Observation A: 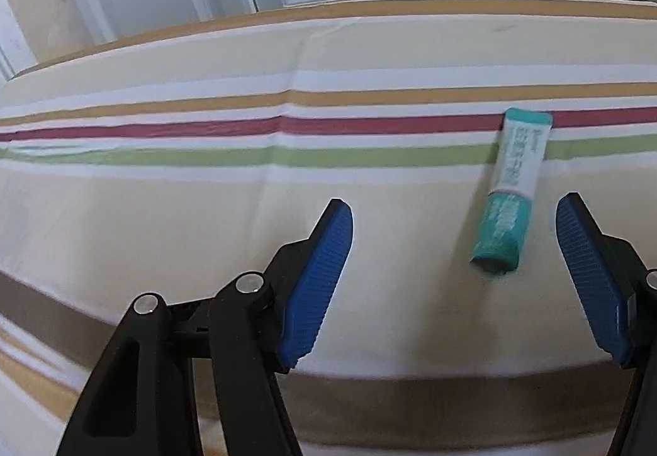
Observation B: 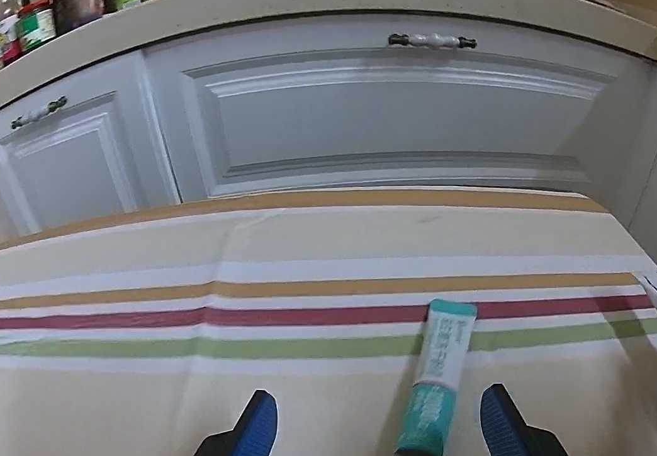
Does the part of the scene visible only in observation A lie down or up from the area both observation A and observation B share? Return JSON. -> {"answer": "down"}
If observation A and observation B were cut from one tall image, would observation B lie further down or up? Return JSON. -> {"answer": "up"}
